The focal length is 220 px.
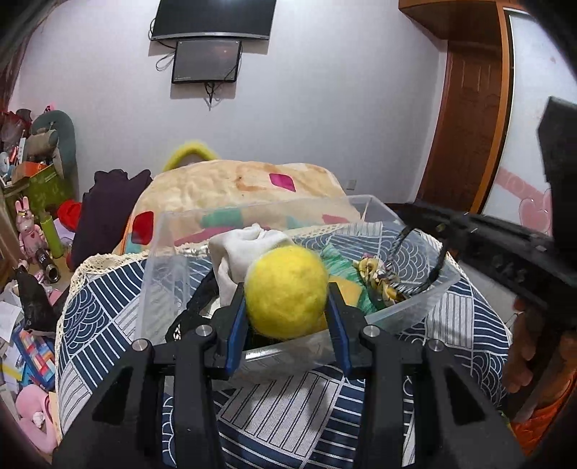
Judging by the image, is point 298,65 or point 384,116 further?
point 384,116

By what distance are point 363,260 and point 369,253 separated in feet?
0.302

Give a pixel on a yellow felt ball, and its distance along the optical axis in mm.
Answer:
(287, 290), 92 mm

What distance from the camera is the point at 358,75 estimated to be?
130.0 centimetres

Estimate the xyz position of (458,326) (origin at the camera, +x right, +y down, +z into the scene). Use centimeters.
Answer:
(19.7, 10.8, 18.4)

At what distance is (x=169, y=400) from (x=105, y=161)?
159.9 cm

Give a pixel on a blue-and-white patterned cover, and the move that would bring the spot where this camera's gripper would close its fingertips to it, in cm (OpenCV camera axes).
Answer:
[289, 415], offset (0.0, 10.1, -0.6)

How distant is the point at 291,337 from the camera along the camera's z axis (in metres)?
0.099

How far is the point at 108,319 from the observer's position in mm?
161

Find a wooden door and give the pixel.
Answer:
(469, 126)

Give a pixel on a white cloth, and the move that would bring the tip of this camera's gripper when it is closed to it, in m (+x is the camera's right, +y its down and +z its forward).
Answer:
[245,249], offset (-0.024, -0.026, -0.008)

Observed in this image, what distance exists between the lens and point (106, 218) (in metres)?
0.458

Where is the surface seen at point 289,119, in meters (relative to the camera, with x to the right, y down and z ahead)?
(0.005, -0.774, 1.373)

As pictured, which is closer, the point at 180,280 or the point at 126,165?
the point at 180,280

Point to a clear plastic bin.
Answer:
(415,310)

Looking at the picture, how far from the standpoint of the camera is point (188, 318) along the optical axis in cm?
11.5

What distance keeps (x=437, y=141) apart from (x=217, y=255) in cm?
238.7

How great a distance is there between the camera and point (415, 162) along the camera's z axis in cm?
196.2

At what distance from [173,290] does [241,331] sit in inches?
5.12

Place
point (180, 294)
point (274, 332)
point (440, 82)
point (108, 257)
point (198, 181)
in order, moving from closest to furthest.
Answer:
point (274, 332), point (180, 294), point (108, 257), point (198, 181), point (440, 82)

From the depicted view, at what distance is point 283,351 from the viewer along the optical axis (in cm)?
10.4

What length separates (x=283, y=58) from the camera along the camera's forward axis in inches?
43.51
